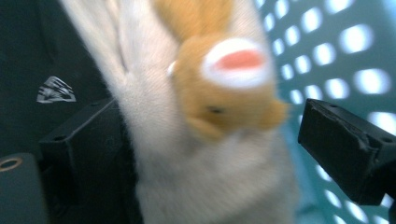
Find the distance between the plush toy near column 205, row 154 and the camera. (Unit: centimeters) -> 7.8cm
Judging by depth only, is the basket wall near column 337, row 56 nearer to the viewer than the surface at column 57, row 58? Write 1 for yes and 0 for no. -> 1
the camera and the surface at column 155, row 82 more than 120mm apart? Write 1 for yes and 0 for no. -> 0
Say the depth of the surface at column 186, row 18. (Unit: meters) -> 0.075m
